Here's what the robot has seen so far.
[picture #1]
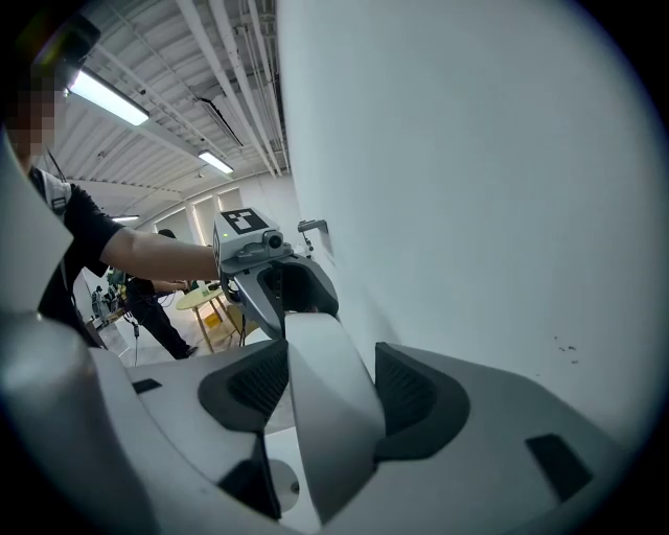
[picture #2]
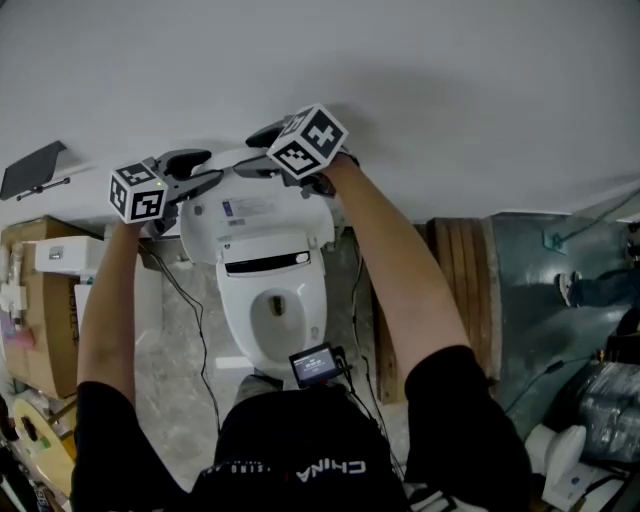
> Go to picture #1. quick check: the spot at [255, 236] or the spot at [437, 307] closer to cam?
spot at [437, 307]
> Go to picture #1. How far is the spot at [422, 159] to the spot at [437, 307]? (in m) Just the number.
0.125
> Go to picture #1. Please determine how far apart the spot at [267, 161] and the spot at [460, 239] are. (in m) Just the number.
4.049
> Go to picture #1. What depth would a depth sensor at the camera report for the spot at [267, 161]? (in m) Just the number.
3.010
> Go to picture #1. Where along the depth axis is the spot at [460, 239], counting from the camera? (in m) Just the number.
0.088
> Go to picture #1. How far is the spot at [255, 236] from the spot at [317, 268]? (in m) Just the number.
0.090
